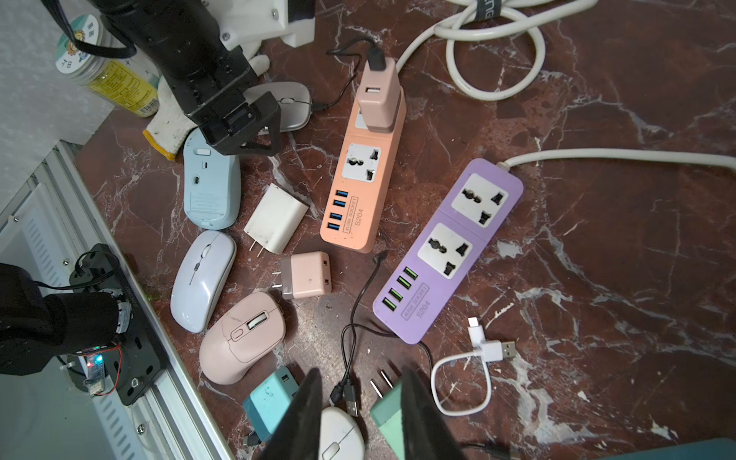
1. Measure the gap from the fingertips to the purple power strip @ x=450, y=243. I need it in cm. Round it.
15
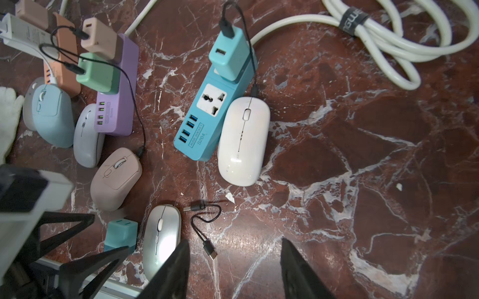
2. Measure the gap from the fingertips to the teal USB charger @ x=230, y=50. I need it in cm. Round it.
17
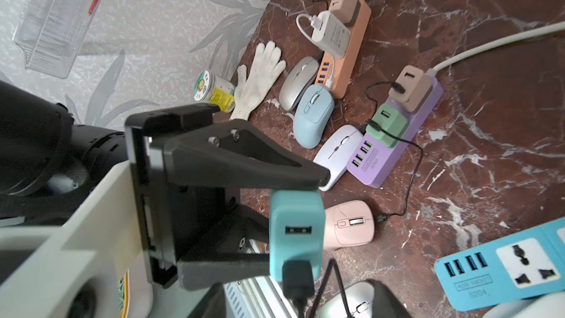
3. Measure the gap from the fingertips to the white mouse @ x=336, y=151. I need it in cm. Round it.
32
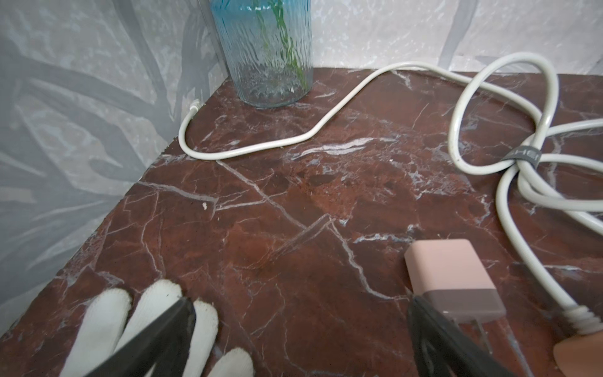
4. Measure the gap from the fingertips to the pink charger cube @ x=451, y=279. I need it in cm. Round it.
10
